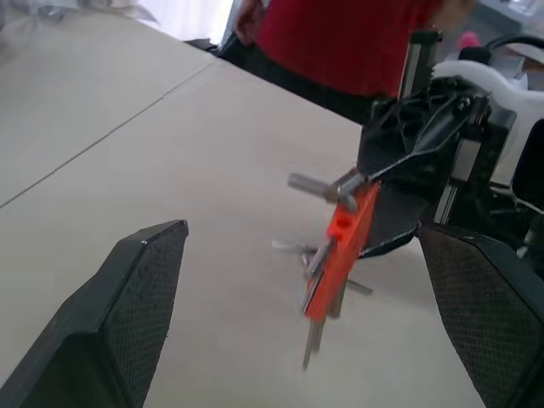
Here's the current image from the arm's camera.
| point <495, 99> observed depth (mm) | 143 |
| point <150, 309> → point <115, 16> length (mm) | 722 |
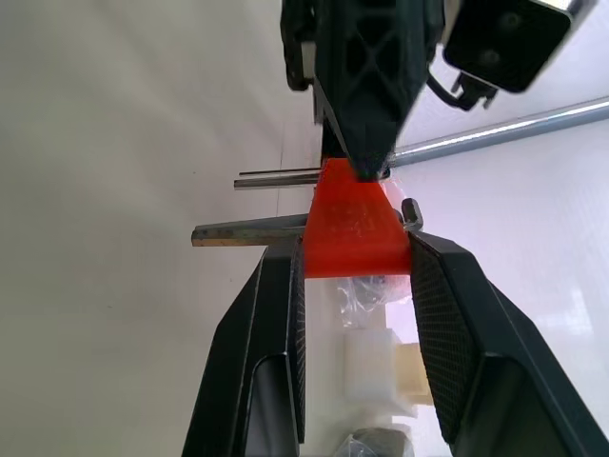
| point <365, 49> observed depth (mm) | 77 |
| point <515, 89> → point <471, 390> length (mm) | 147 |
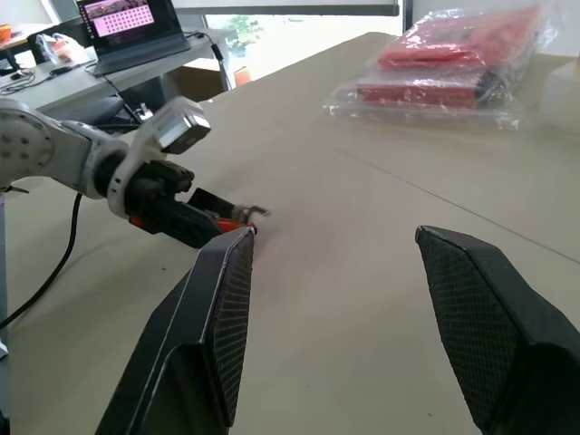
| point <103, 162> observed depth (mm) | 322 |
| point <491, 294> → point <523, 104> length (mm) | 482 |
